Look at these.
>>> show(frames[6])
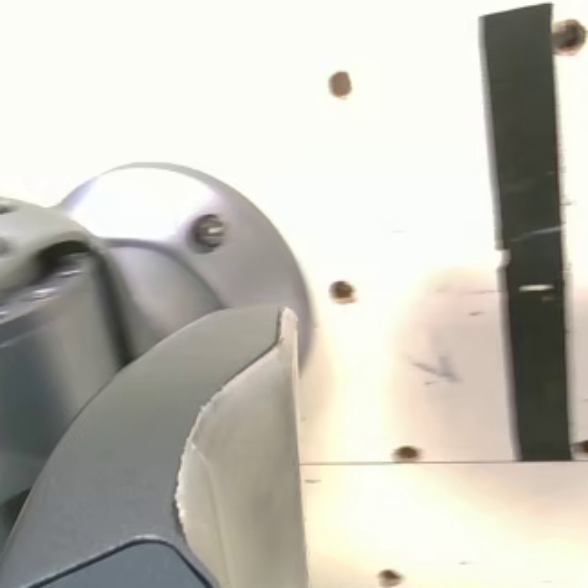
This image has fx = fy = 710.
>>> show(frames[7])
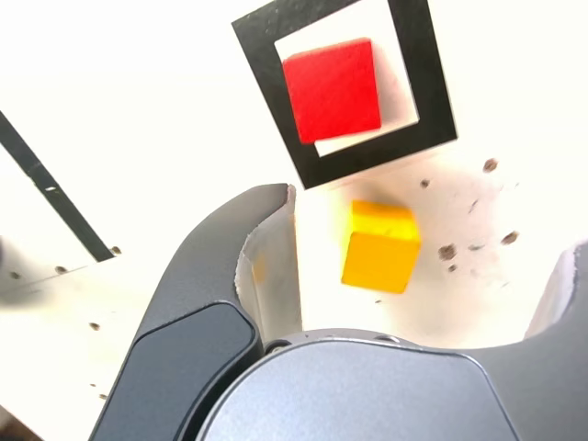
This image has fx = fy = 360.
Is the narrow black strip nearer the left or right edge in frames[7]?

left

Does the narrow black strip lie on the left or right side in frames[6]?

right

